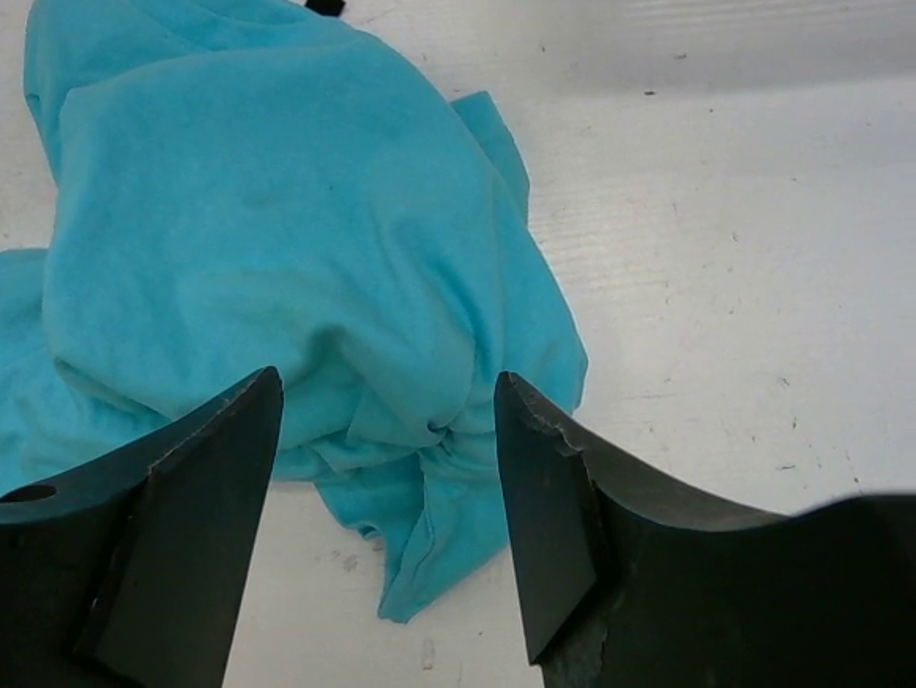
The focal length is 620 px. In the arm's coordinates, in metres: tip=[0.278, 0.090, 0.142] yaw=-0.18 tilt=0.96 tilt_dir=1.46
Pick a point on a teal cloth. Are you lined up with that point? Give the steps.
Teal cloth: at (276, 199)
Going straight down, the gripper lands at: (410, 379)
Gap right in the image ≈ -0.054 m
Gap up in the image ≈ 0.067 m
Image right, in the arm's axes = (cos(yaw), sin(yaw)) = (cos(-0.18), sin(-0.18)) = (0.984, -0.179)
Image up, in the arm's axes = (-sin(yaw), cos(yaw)) = (0.179, 0.984)
Move = gap right * image right + gap up * image up = -0.054 * (0.984, -0.179) + 0.067 * (0.179, 0.984) = (-0.041, 0.076) m
Goal = tip + move = (0.278, 0.090) + (-0.041, 0.076) = (0.237, 0.166) m
Length of the move = sqrt((-0.041)^2 + 0.076^2) = 0.086 m
Lined up (within 0.02 m)? 0.086 >= 0.02, so no
